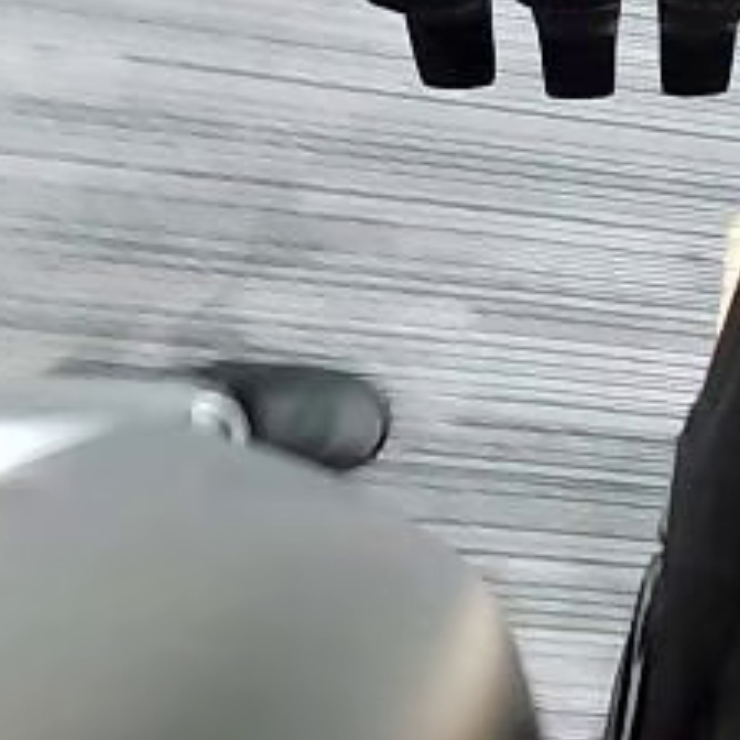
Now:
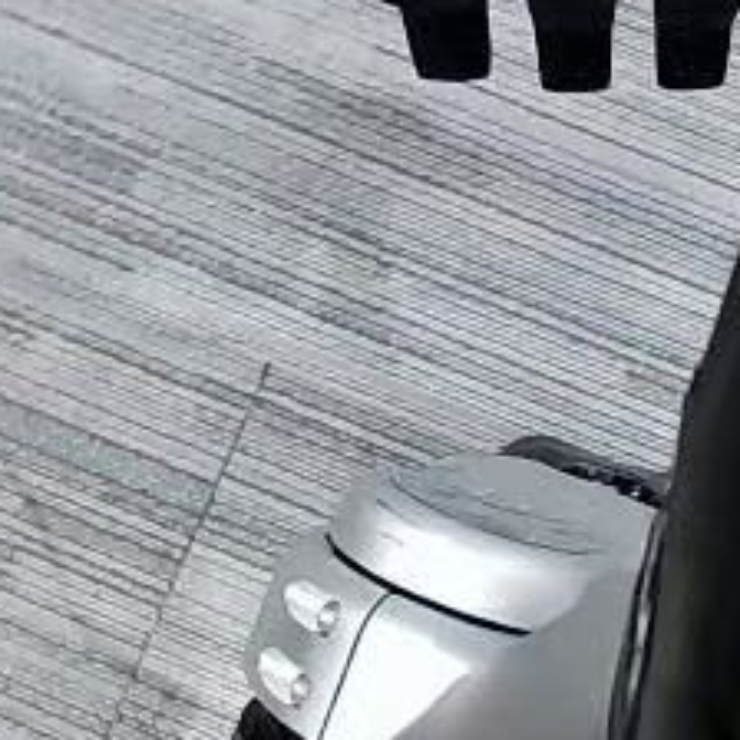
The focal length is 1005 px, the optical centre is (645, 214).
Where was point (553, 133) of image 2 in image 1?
[363, 98]
